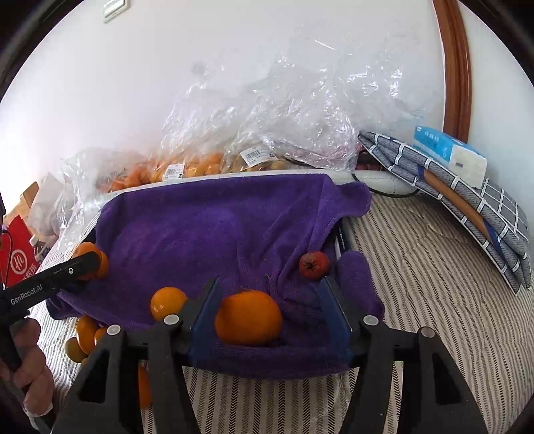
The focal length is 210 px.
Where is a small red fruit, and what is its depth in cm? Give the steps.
Position in the image: (314, 265)
Edge pixels: (299, 265), (330, 265)
Span in the image = 330 − 299 = 31 px
Real span ≈ 2.4 cm
Distance from the camera = focal length × real span / span in the image = 210 × 2.4 / 31 = 16.3 cm
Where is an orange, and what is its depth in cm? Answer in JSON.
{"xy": [167, 300], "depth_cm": 13.1}
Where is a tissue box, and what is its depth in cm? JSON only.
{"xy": [427, 138], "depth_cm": 26.3}
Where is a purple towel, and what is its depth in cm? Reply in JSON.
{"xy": [243, 231], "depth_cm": 21.7}
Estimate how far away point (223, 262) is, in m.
0.19
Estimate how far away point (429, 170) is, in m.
0.19
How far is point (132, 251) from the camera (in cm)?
21.7
